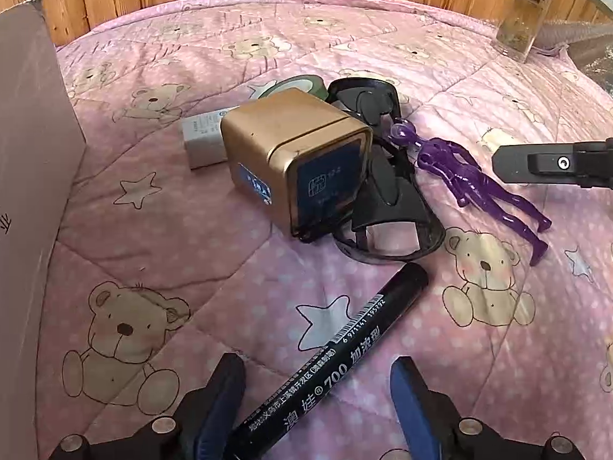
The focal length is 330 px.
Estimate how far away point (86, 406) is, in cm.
10.4
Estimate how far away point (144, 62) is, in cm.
24.3
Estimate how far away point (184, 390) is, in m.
0.115
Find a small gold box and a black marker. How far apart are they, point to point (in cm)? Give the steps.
Small gold box: pixel (297, 154), depth ≈ 11.7 cm
Black marker: pixel (264, 427), depth ≈ 10.4 cm
Gap in the image plane ≈ 9.8 cm
Depth gap = 11.7 - 10.4 = 1.3 cm
Distance = sqrt(gap in the image plane^2 + depth gap^2) = sqrt(9.8^2 + 1.3^2) = 9.9 cm
